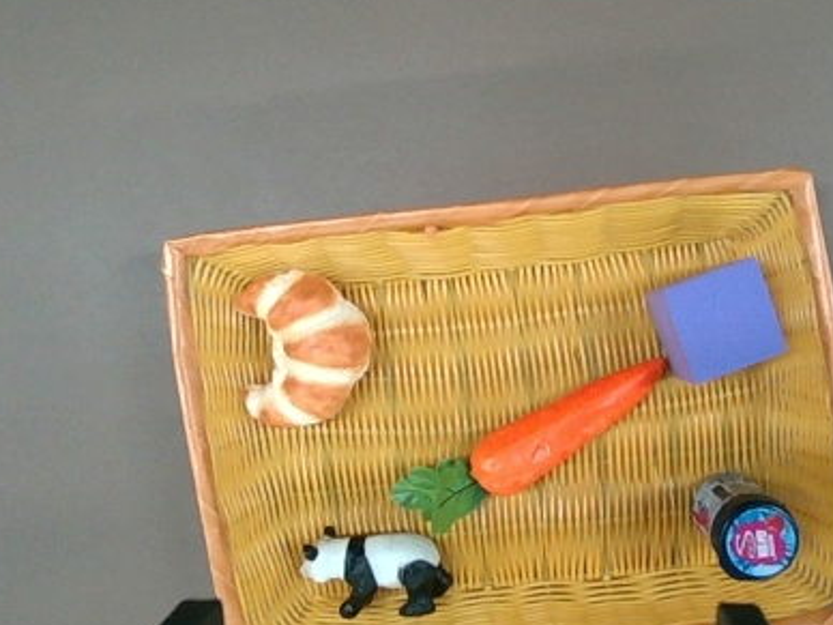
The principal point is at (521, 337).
Report x, y, z in millimeters for the small jar, relative to the camera, with axes x right, y down, z forward. (133, 111, 478)
